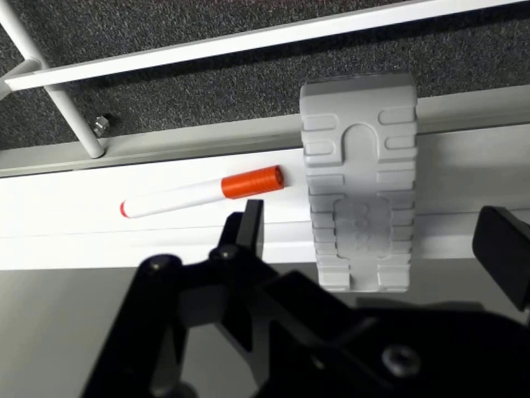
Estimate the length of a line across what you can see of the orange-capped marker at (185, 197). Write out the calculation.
Real span ~ 12.7 cm
Edges: (120, 211), (284, 176)
Span in the image = sqrt((284 - 120)**2 + (211 - 176)**2) = 168 px
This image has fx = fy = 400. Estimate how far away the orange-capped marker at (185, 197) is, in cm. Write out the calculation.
Depth = focal length * real span / span in the image = 400 * 12.7 / 168 = 30.2 cm
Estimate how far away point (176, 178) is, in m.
0.293
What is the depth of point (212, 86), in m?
1.062
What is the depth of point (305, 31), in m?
0.725
